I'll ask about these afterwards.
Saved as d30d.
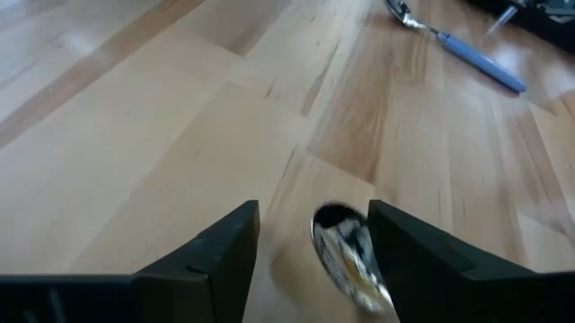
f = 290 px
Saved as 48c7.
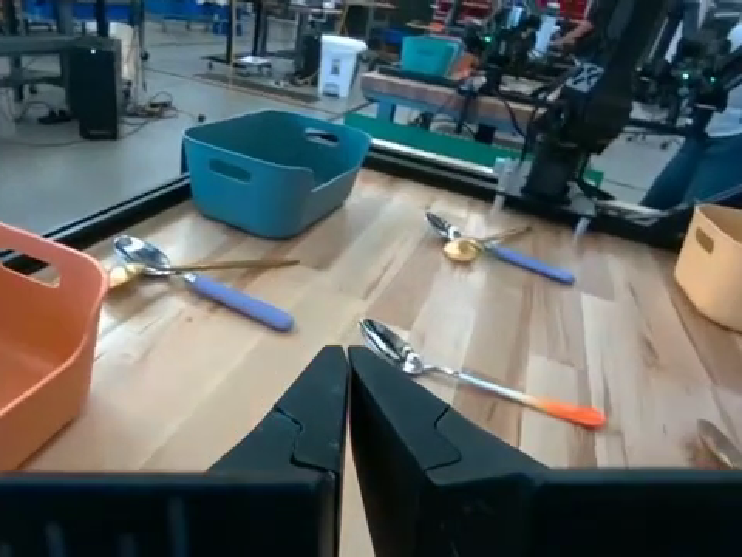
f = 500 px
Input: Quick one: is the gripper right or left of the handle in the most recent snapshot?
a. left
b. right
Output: b
